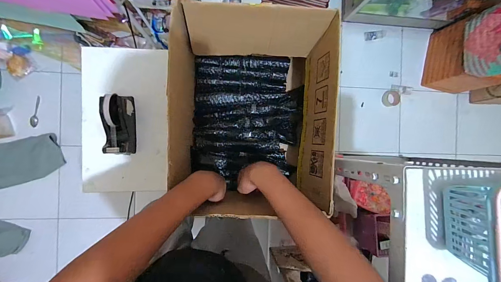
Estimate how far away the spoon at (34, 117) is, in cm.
130.7
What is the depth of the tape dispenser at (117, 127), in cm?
62.2
